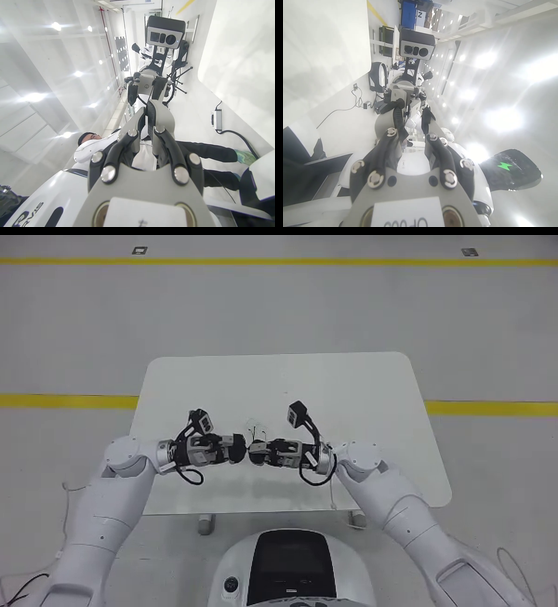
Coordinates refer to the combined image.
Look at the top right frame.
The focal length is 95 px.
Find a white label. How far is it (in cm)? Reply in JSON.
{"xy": [406, 211], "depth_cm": 4.5}
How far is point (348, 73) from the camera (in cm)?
37.6
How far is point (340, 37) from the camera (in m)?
0.310
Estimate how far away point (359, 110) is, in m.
1.944
